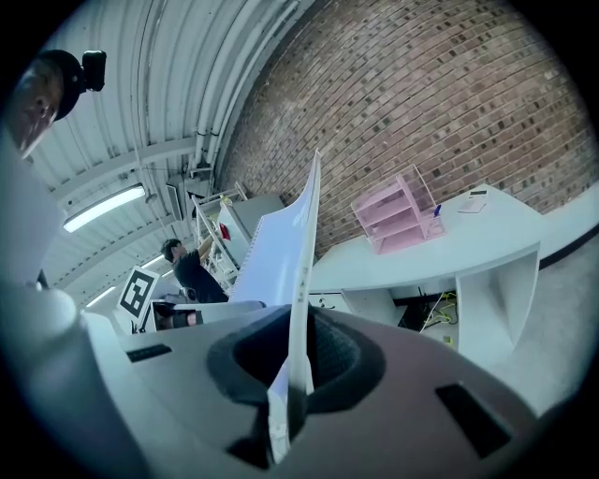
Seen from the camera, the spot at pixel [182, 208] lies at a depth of 224 cm.
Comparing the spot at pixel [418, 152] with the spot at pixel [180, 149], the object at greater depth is the spot at pixel [180, 149].
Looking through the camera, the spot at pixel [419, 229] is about 53 cm away.
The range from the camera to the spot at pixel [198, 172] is 180 cm.
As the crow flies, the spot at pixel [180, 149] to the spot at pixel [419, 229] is 236 cm.
